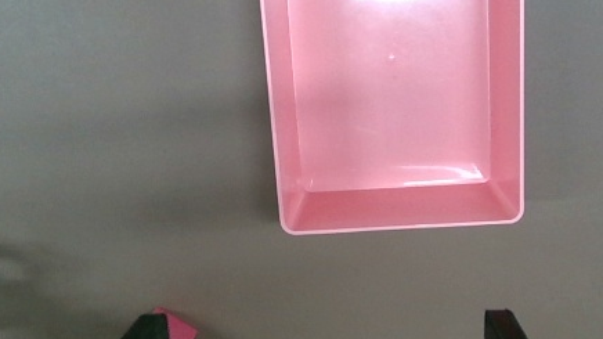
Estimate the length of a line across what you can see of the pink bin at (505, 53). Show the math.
Real size ≈ 24.7 cm
Edge pixels: (265, 65), (522, 50)
Size in the image = √((522 - 265)² + (65 - 50)²) = 257 px
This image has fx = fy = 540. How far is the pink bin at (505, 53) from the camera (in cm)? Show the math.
Depth = focal length × real size / size in the image = 540 × 24.7 / 257 = 51.9 cm
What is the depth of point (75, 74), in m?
0.60
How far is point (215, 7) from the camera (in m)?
0.59
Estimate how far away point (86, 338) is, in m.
0.67
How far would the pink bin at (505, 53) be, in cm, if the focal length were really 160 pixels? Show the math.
Depth = focal length × real size / size in the image = 160 × 24.7 / 257 = 15.4 cm
